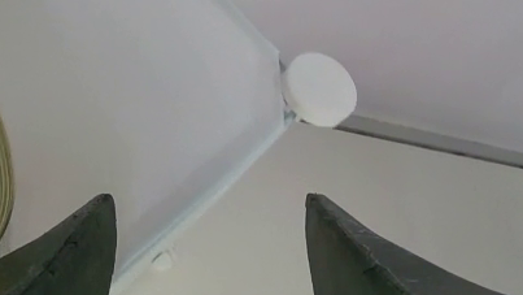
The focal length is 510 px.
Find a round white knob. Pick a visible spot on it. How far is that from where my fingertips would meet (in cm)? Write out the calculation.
Where the fingertips would meet: pixel (209, 207), depth ~ 14.9 cm
Round white knob: pixel (318, 87), depth ~ 23.0 cm
Ahead = object depth - fingertip depth = 23.0 - 14.9 = 8.1 cm
Right of the fingertips ~ 4.9 cm
Down from the fingertips ~ -4.4 cm
Straight-line distance = sqrt(ahead**2 + right**2 + down**2) = sqrt(8.1**2 + 4.9**2 + (-4.4)**2) = 10.4 cm
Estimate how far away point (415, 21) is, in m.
0.511
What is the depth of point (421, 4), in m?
0.490
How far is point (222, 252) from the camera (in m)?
0.523
